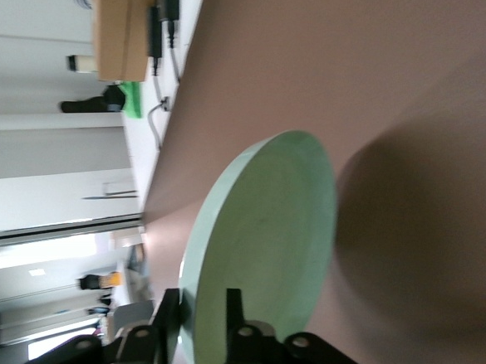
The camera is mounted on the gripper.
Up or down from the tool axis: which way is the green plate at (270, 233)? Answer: up
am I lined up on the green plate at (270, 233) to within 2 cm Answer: no
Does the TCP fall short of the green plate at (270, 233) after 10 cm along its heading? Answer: no
